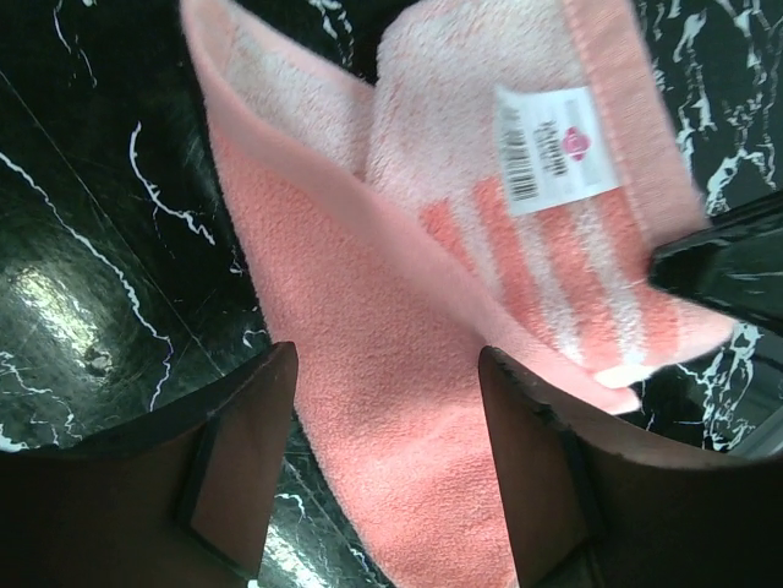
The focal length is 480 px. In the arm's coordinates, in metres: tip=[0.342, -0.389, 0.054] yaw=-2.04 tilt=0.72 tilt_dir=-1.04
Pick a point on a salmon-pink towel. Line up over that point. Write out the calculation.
Salmon-pink towel: pixel (393, 262)
Going straight down, the gripper lands at: (375, 350)
Gap right in the picture ≈ 0.005 m
Gap up in the picture ≈ 0.030 m
Picture right, in the arm's axes = (cos(yaw), sin(yaw)) = (cos(-2.04), sin(-2.04)) = (-0.452, -0.892)
Picture up, in the arm's axes = (-sin(yaw), cos(yaw)) = (0.892, -0.452)
Move = gap right × picture right + gap up × picture up = 0.005 × (-0.452, -0.892) + 0.030 × (0.892, -0.452) = (0.024, -0.018) m
Target = tip + move = (0.342, -0.389) + (0.024, -0.018) = (0.366, -0.407) m
Distance to move = √(0.024² + (-0.018)²) = 0.030 m
Lined up before moving (within 0.02 m)? 0.030 ≥ 0.02, so no
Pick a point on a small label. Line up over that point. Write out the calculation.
Small label: pixel (556, 162)
Going straight down, the gripper lands at: (375, 350)
Gap right in the picture ≈ 0.043 m
Gap up in the picture ≈ 0.060 m
Picture right, in the arm's axes = (cos(yaw), sin(yaw)) = (cos(-2.04), sin(-2.04)) = (-0.452, -0.892)
Picture up, in the arm's axes = (-sin(yaw), cos(yaw)) = (0.892, -0.452)
Move = gap right × picture right + gap up × picture up = 0.043 × (-0.452, -0.892) + 0.060 × (0.892, -0.452) = (0.034, -0.065) m
Target = tip + move = (0.342, -0.389) + (0.034, -0.065) = (0.376, -0.454) m
Distance to move = √(0.034² + (-0.065)²) = 0.073 m
Lined up before moving (within 0.02 m)? 0.073 ≥ 0.02, so no
